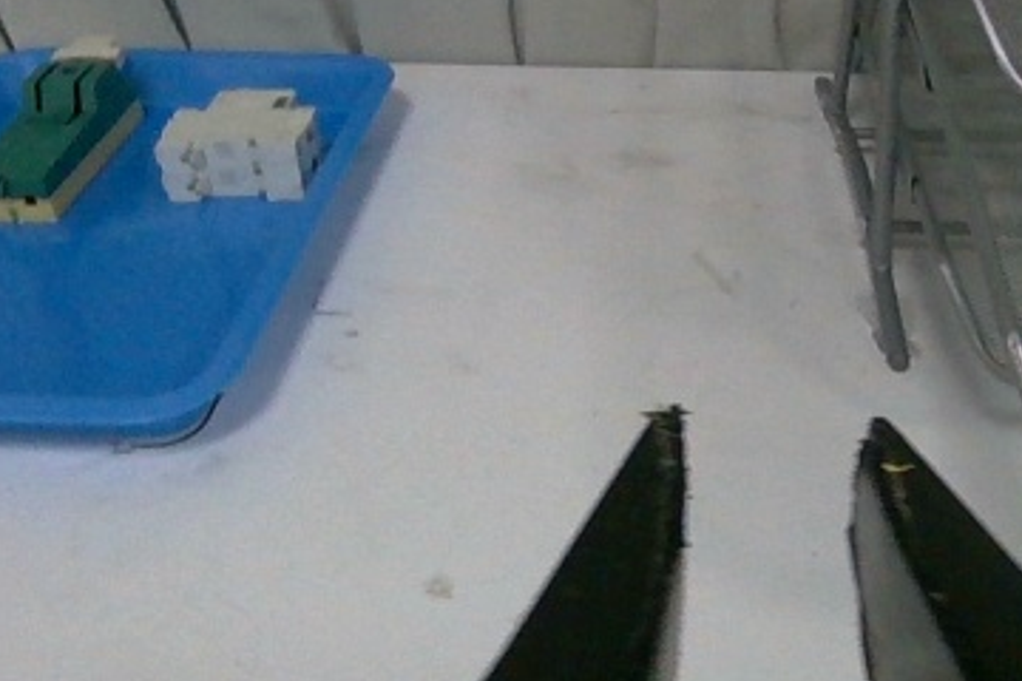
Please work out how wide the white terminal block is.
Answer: Approx. 8.2 centimeters.
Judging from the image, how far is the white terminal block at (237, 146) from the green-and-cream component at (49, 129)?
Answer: Approx. 11.6 centimeters.
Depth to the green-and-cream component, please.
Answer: Approx. 61.7 centimeters.
